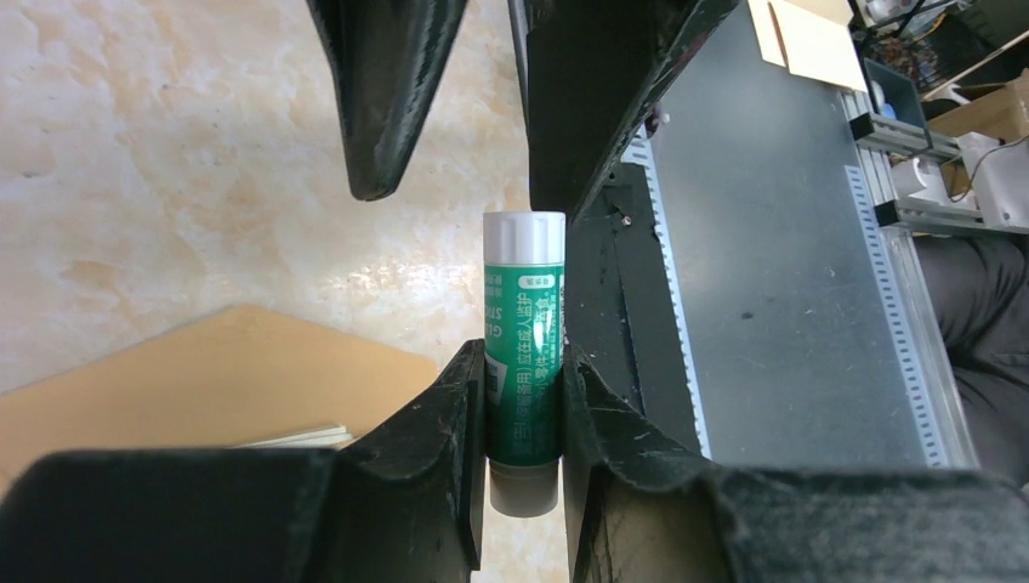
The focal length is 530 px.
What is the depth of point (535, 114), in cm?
15.5
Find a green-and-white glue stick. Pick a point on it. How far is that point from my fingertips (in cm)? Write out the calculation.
Where the fingertips would meet: at (523, 359), depth ≈ 14.9 cm
Green-and-white glue stick: at (523, 236), depth ≈ 11.6 cm
Ahead = object depth - fingertip depth = 11.6 - 14.9 = -3.3 cm
Right of the fingertips ≈ 0.0 cm
Down from the fingertips ≈ -3.2 cm
Total distance = √(ahead² + right² + down²) = √((-3.3)² + 0.0² + (-3.2)²) = 4.6 cm
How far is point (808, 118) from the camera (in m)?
0.656
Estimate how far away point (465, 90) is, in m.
0.412
